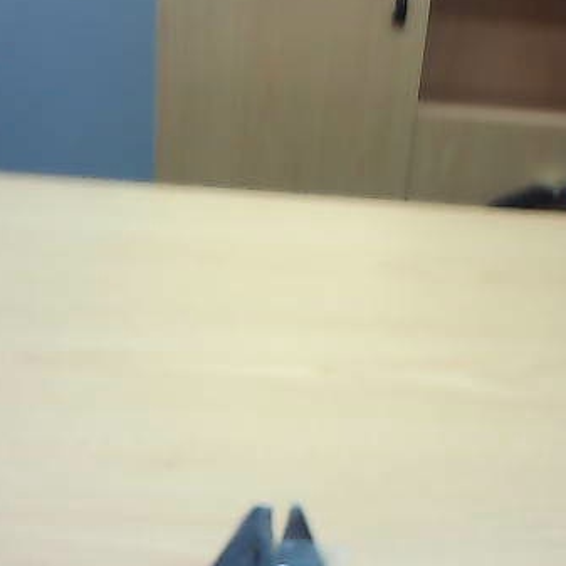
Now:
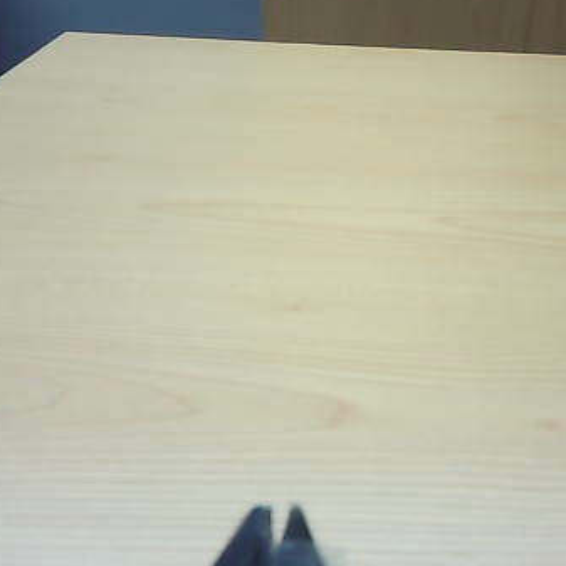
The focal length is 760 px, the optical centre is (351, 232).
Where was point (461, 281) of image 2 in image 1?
[335, 432]
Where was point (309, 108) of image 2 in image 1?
[195, 254]
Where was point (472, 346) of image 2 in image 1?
[343, 500]
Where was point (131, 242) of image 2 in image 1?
[2, 397]
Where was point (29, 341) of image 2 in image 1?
out of view
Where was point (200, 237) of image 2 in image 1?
[76, 391]
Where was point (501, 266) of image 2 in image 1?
[373, 416]
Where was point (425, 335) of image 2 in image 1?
[298, 489]
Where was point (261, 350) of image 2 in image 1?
[131, 511]
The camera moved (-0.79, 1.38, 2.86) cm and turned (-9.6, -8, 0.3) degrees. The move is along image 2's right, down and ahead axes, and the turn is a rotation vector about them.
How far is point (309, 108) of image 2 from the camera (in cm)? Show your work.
In image 1: (195, 254)
Lens distortion: small
Without the rotation = (195, 254) rotated by (9.6, 8, -0.3) degrees = (302, 127)
Disparity in y = 127 - 108 = 19 px
Pixels from centre = 127 - 232 = -105 px
Depth = (focal length · move down - pixels from centre · move ahead) / disparity = (760 · 1.38 - (-105) · 2.86) / 19 = (1048.8 - (-300.3)) / 19 = 1349.1 / 19 = 71.0 cm
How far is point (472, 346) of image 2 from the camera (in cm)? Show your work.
In image 1: (343, 500)
Lens distortion: small
Without the rotation = (343, 500) rotated by (9.6, 8, -0.3) degrees = (449, 365)
Disparity in x = 449 - 472 = -23 px
Pixels from centre = 449 - 351 = 98 px
Depth = (focal length · move right - pixels from centre · move ahead) / disparity = (760 · (-0.79) - 98 · 2.86) / (-23) = (-600.4 - 280.28) / (-23) = -880.68 / (-23) = 38.3 cm
